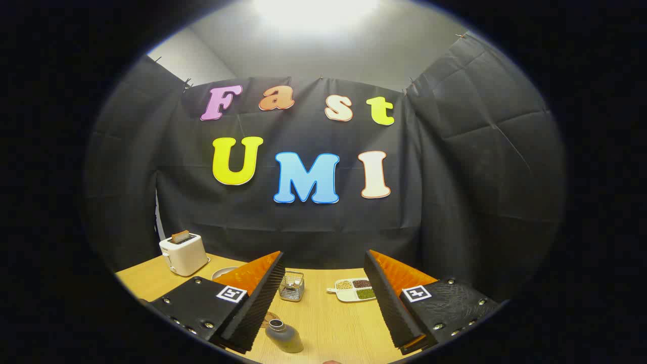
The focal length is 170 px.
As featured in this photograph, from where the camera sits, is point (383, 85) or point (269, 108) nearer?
point (269, 108)

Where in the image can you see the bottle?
(284, 335)

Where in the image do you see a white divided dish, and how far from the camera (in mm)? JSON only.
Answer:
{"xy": [354, 289], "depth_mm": 479}

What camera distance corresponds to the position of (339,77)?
37.81 inches

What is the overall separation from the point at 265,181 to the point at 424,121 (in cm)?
100.2

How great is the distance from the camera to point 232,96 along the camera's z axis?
800mm

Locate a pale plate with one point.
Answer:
(225,271)

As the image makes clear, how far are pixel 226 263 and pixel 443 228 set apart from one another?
107.0 centimetres

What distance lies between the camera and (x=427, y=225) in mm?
762

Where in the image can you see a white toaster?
(183,255)

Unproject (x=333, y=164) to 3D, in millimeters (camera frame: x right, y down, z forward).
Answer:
(28, -143, 843)

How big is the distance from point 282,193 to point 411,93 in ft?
3.797

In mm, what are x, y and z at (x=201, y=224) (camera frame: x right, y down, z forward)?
(-723, 232, 724)

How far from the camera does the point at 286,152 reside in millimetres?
816

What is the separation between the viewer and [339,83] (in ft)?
2.995

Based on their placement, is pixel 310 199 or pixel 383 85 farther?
pixel 383 85

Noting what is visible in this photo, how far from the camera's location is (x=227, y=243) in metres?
0.737

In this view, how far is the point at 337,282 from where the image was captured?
1.758ft

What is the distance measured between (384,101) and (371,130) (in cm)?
33.1

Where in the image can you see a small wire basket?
(292, 286)

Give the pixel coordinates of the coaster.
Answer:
(269, 317)

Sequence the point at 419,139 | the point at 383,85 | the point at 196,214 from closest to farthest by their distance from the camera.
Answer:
1. the point at 196,214
2. the point at 419,139
3. the point at 383,85

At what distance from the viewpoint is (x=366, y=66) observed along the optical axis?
1007mm
